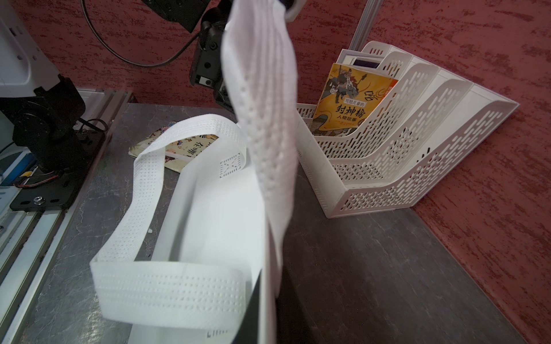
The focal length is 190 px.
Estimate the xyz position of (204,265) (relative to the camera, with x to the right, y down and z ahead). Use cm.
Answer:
(-3.5, 4.7, 10.1)

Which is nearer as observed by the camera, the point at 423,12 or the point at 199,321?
the point at 199,321

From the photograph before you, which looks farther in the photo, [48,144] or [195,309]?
[48,144]

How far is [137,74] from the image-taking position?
22.72 inches

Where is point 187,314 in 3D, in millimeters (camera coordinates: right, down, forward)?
(-41, 67, 95)

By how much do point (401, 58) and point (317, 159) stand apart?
0.326m

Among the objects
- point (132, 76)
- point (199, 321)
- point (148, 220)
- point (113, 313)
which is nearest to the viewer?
point (199, 321)

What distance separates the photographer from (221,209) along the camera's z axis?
0.150m

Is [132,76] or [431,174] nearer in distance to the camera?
[431,174]

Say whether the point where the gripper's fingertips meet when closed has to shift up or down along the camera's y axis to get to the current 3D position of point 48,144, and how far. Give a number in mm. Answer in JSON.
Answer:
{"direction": "up", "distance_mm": 86}

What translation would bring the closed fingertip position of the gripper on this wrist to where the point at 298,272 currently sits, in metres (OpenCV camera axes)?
(0.045, 0.114, 0.232)

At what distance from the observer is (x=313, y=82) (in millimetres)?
743

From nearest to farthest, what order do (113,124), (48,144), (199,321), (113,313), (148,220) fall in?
(199,321) < (113,313) < (148,220) < (48,144) < (113,124)

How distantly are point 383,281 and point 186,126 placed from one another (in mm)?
399

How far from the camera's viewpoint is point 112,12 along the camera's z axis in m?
0.478

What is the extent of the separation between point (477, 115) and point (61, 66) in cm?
94.5

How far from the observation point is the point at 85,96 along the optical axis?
1.760ft

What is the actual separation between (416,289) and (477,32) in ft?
1.619

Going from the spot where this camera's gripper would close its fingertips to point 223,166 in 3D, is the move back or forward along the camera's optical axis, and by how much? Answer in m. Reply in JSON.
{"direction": "forward", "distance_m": 0.083}

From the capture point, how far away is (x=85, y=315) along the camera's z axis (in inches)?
9.41

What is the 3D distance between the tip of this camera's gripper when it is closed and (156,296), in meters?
0.064

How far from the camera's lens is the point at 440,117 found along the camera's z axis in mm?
419

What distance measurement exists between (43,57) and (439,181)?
0.783 meters

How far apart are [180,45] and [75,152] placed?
377 millimetres

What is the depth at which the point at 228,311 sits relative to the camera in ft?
0.305

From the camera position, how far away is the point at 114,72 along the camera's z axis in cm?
56.0

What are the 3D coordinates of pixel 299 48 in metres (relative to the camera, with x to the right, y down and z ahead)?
(0.090, -0.375, 0.646)
